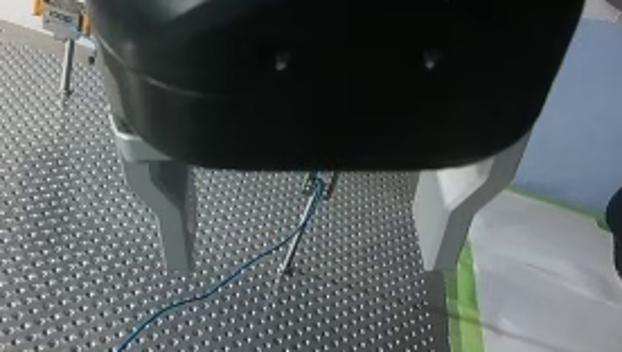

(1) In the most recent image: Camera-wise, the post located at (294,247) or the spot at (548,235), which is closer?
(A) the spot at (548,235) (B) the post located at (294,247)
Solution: B
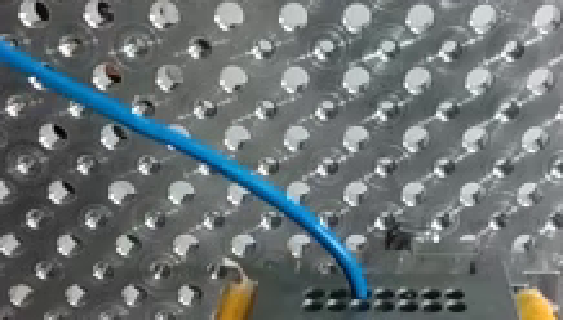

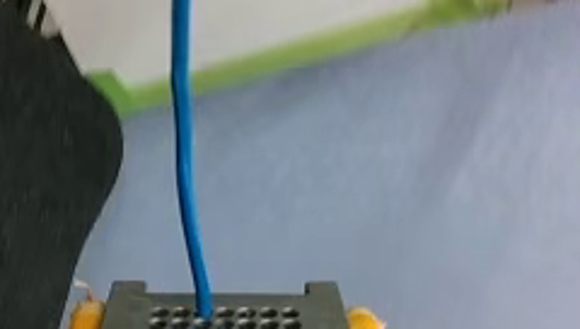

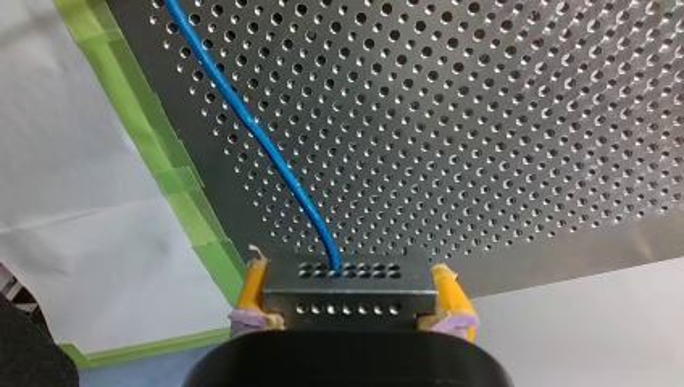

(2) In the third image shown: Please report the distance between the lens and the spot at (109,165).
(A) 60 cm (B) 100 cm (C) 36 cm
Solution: A
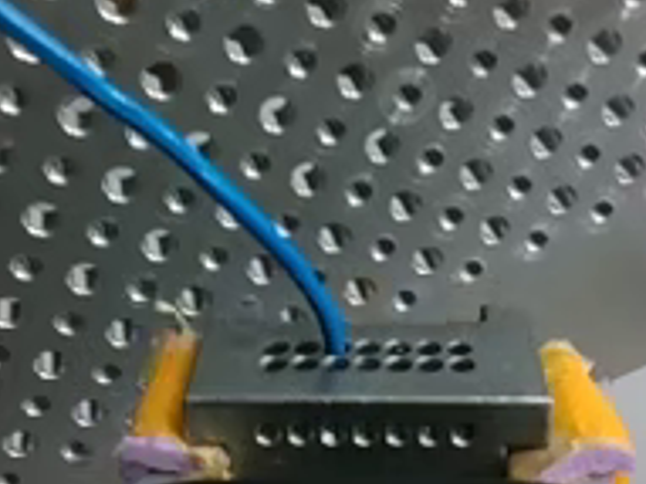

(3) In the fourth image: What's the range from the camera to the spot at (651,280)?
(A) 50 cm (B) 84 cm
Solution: A
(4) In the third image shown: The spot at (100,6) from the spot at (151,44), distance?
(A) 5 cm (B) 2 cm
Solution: A
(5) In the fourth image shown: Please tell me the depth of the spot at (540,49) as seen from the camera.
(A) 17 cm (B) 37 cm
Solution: B
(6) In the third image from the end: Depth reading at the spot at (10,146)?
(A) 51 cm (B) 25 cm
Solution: A
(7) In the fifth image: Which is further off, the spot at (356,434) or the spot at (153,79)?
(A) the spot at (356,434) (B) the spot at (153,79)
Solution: B
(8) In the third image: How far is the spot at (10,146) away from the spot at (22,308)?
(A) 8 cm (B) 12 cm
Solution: B
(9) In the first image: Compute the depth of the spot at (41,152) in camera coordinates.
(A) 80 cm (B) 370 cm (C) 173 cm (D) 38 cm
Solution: A
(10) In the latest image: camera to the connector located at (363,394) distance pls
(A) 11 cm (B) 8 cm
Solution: A
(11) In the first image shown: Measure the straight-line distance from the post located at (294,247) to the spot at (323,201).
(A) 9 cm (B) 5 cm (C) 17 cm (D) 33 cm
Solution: C
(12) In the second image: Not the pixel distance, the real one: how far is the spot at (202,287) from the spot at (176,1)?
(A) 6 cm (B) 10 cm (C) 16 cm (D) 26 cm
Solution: B
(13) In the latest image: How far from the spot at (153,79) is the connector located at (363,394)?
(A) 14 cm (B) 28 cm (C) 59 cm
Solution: A
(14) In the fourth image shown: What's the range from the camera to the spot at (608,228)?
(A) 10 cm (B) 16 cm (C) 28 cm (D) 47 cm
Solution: D
